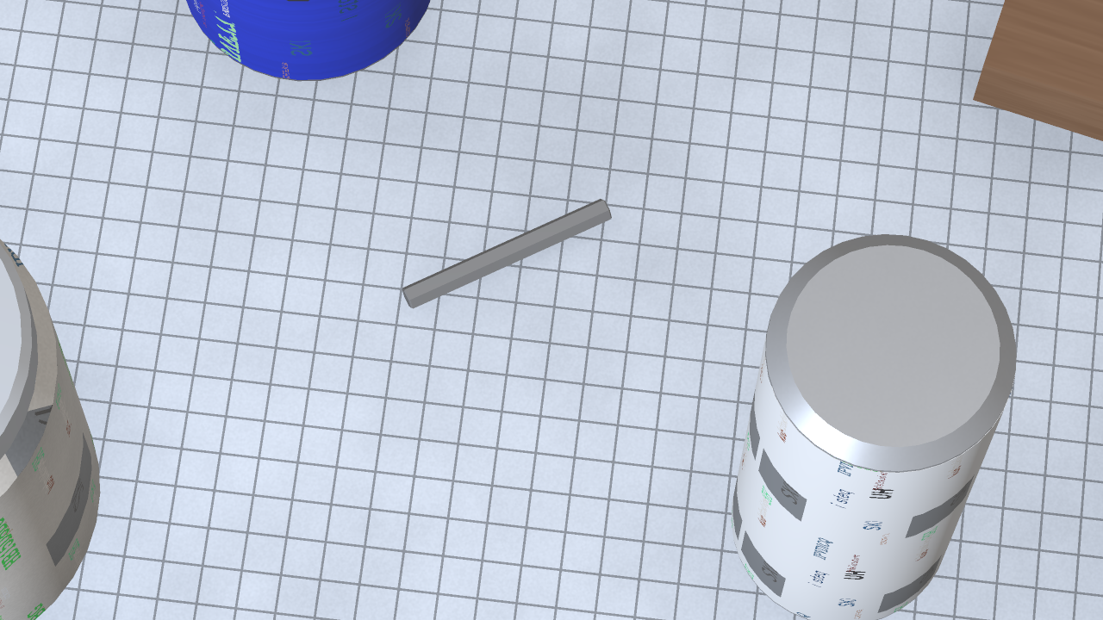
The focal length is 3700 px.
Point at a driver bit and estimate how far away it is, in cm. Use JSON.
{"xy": [507, 253], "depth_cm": 92.1}
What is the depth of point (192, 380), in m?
0.914
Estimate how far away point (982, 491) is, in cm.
90.7
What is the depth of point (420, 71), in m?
0.943
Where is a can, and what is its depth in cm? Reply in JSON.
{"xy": [869, 425], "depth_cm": 77.1}
